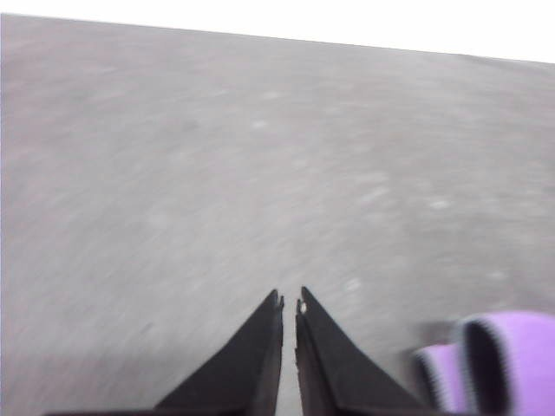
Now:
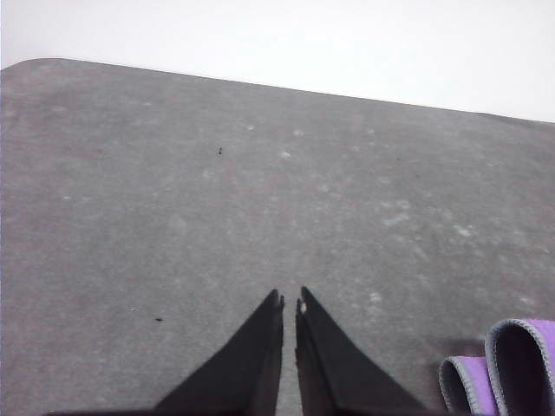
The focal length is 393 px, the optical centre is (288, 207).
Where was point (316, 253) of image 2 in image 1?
[297, 240]
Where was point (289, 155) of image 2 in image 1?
[264, 125]
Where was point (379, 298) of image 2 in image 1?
[358, 284]
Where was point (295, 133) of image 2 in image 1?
[269, 95]
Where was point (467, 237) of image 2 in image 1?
[442, 209]
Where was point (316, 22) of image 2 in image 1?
out of view
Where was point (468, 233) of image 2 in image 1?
[442, 204]
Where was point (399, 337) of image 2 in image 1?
[377, 325]
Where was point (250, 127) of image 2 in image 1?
[220, 92]
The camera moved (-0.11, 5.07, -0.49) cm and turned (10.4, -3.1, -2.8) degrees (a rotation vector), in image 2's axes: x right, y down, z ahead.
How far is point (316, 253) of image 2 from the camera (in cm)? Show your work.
Match in image 1: (297, 240)
Lens distortion: small
Without the rotation = (297, 240) rotated by (-10.4, 3.1, 2.8) degrees = (316, 315)
Disparity in y = 315 - 253 = 62 px
Pixels from centre = 315 - 207 = 108 px
Depth = (focal length × move down - pixels from centre × move ahead) / disparity = (393 × 5.07 - 108 × (-0.49)) / 62 = (1992.51 - (-52.92)) / 62 = 2045.43 / 62 = 33.0 cm
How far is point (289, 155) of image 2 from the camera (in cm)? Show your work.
Match in image 1: (264, 125)
Lens distortion: small
Without the rotation = (264, 125) rotated by (-10.4, 3.1, 2.8) degrees = (288, 197)
Disparity in y = 197 - 155 = 42 px
Pixels from centre = 197 - 207 = -10 px
Depth = (focal length × move down - pixels from centre × move ahead) / disparity = (393 × 5.07 - (-10) × (-0.49)) / 42 = (1992.51 - 4.9) / 42 = 1987.61 / 42 = 47.3 cm
